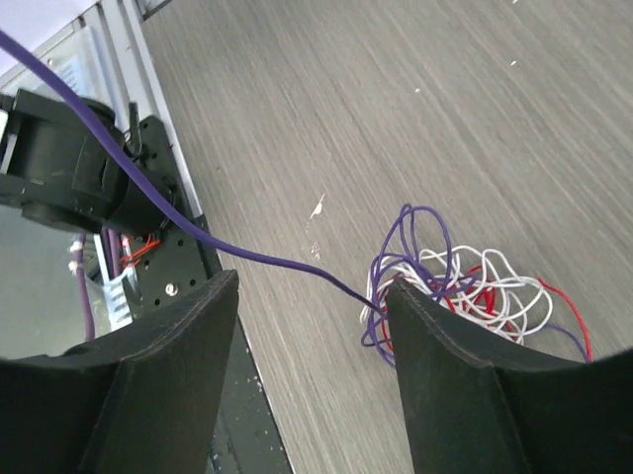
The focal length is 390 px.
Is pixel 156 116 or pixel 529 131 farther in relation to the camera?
pixel 156 116

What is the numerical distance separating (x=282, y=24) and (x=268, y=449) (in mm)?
380

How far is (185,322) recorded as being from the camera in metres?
0.096

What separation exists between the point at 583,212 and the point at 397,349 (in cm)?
20.2

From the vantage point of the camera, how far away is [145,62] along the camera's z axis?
0.429 metres

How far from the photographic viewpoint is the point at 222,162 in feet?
1.196

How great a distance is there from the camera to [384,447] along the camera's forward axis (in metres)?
0.265

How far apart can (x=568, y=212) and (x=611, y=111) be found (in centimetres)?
7.8

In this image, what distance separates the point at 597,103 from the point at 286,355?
290 millimetres

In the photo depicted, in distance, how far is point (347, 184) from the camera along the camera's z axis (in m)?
0.317

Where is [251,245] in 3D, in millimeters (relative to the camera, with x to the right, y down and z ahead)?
(-57, 8, 335)

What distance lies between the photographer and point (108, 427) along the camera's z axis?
6.1 centimetres

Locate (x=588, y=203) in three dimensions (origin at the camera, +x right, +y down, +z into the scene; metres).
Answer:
(0.180, -0.022, 0.255)

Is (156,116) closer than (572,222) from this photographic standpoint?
No

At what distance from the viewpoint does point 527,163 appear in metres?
0.274

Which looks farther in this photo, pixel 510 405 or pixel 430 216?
pixel 430 216

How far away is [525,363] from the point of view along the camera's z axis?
65mm
